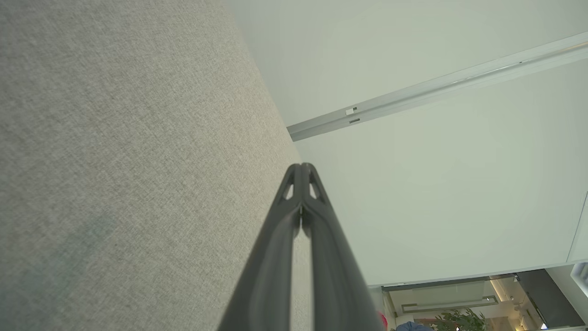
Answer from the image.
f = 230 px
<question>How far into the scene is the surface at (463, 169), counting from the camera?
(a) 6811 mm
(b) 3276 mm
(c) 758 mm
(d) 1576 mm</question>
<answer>(c) 758 mm</answer>
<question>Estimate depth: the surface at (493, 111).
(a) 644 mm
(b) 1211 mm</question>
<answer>(a) 644 mm</answer>
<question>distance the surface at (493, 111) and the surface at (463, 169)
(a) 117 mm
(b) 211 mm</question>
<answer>(b) 211 mm</answer>
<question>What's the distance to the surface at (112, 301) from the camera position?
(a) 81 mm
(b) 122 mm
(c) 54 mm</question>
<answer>(b) 122 mm</answer>
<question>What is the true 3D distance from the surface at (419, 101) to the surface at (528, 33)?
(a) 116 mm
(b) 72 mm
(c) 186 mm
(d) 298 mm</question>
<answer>(d) 298 mm</answer>
